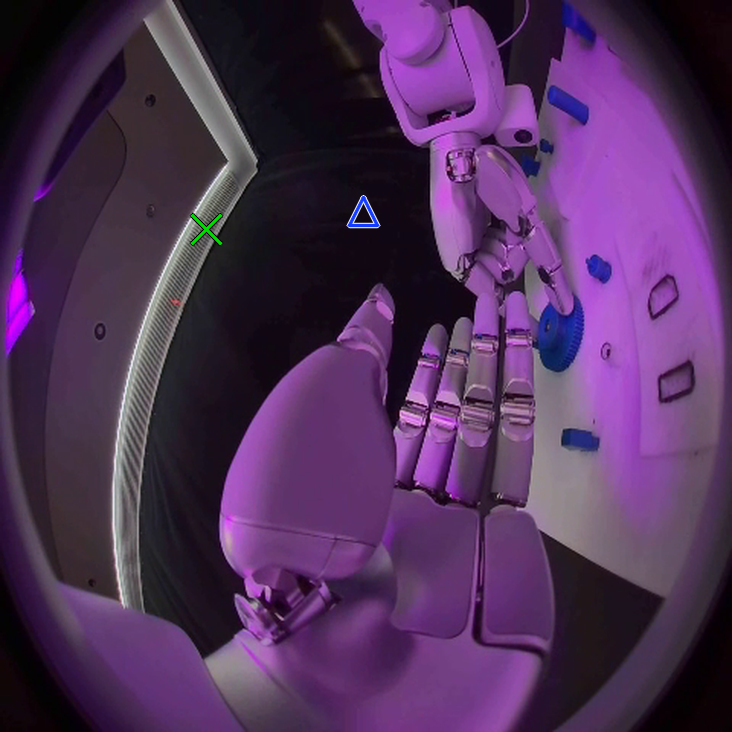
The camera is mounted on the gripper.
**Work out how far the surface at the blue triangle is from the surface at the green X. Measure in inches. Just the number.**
35.0

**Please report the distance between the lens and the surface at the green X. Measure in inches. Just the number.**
32.7

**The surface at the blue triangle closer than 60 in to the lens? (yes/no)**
Yes

